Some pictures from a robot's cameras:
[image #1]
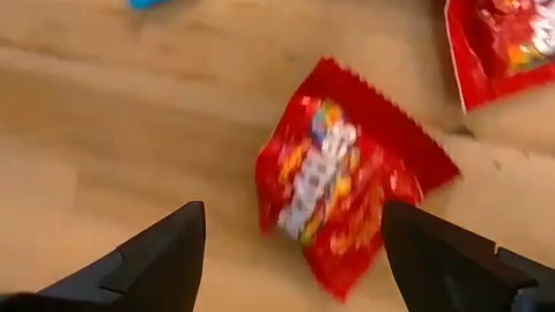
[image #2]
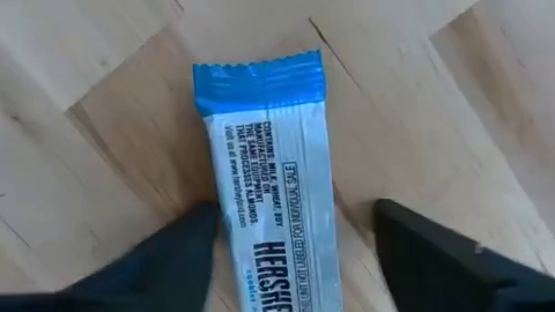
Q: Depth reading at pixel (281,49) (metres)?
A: about 0.091 metres
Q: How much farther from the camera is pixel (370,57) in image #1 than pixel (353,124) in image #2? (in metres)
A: 0.066 metres
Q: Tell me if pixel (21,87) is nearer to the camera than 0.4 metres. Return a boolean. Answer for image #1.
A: true
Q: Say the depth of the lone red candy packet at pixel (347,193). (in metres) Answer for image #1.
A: about 0.158 metres
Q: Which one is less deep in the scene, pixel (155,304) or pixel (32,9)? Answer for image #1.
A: pixel (155,304)
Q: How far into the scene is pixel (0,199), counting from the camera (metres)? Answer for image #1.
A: about 0.184 metres
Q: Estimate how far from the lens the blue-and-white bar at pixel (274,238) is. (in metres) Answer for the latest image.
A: about 0.094 metres
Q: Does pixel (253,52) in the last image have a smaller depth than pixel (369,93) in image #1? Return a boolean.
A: true
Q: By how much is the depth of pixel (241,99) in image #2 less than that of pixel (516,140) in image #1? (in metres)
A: 0.075 metres
